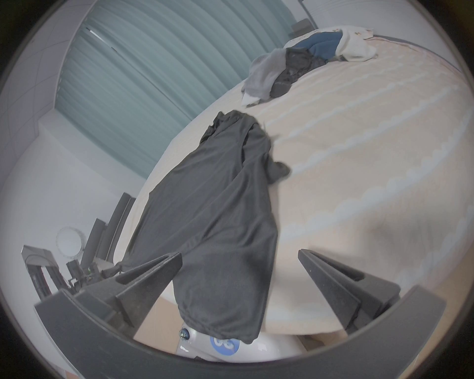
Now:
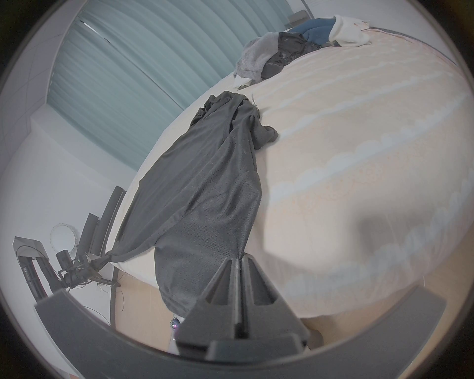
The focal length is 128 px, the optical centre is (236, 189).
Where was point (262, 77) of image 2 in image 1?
[271, 96]
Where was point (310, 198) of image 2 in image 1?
[318, 241]
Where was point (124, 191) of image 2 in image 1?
[132, 198]
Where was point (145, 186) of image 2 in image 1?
[156, 199]
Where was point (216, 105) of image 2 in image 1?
[226, 124]
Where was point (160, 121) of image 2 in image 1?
[167, 130]
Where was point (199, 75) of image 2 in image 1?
[205, 86]
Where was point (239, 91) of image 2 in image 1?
[247, 110]
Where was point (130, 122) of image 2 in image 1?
[138, 131]
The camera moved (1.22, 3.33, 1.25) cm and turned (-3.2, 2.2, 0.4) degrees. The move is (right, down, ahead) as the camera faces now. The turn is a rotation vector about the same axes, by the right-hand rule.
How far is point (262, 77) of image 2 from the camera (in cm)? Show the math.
Match in image 1: (271, 96)
Lens distortion: too large to triangulate
Depth: about 28.5 cm
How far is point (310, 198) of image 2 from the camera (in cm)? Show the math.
Match in image 1: (318, 241)
Lens distortion: too large to triangulate
Depth: about 9.0 cm
